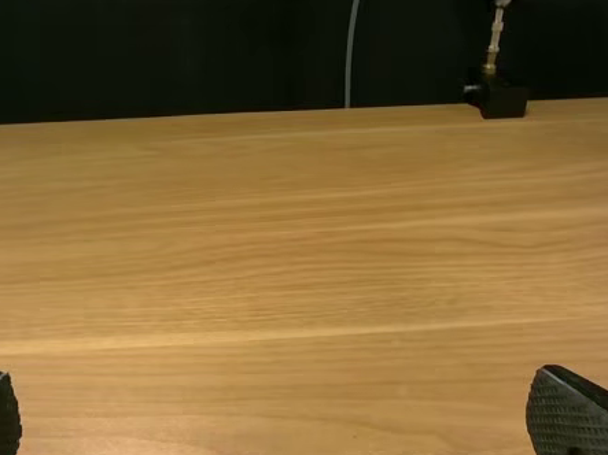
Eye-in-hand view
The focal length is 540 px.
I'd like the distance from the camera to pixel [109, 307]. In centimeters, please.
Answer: 33.0
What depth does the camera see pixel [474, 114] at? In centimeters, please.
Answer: 60.0
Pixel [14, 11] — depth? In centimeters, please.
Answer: 59.7
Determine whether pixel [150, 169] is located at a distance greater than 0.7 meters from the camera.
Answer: Nope
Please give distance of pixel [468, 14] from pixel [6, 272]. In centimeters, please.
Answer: 58.8
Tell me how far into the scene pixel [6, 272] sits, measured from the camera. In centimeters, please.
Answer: 36.0
